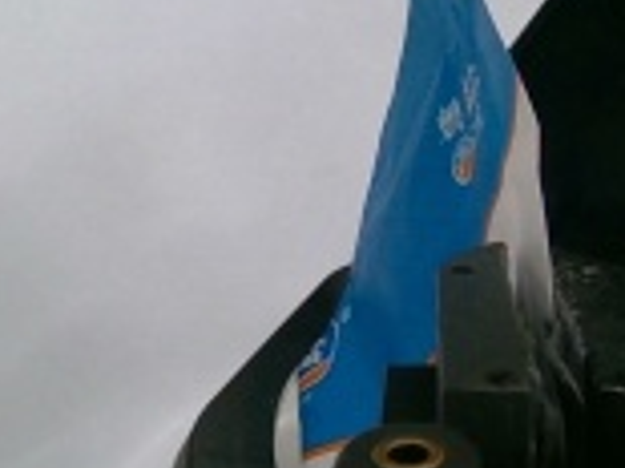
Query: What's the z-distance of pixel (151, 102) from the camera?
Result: 30.6 centimeters.
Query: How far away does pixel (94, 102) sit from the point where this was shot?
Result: 29.8 centimeters.
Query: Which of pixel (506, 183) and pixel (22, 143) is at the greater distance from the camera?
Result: Pixel (22, 143).
